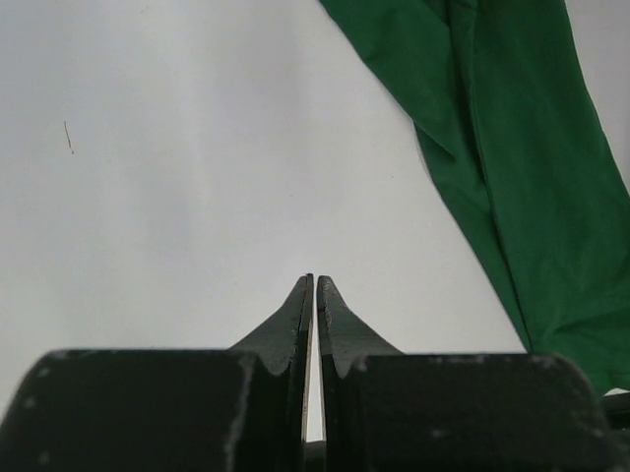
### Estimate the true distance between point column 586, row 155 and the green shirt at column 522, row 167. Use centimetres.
They're about 6.0 centimetres apart.

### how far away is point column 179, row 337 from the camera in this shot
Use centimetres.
Somewhere near 34.6 centimetres.

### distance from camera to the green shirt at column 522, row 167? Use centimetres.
Depth: 32.5 centimetres.

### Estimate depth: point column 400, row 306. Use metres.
The camera is 0.361 metres from point column 400, row 306.

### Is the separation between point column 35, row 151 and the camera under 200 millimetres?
No

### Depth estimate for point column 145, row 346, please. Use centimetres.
Depth: 34.5 centimetres.

